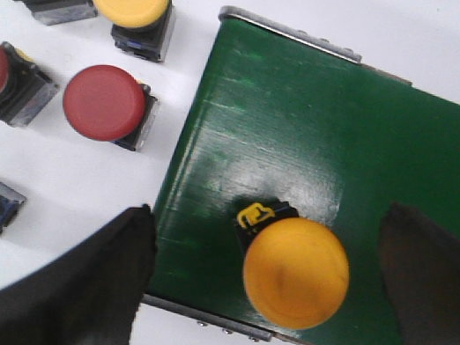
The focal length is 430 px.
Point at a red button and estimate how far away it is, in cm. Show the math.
Position in the image: (104, 98)
Edge pixels: (104, 65), (104, 140)
Apparent span = 140 − 65 = 75 px
Real span ≈ 3.7 cm
Distance from the camera = focal length × real span / apparent span = 430 × 3.7 / 75 = 21.2 cm
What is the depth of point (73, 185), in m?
0.281
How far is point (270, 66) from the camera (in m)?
0.233
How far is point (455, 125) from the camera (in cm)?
24.5
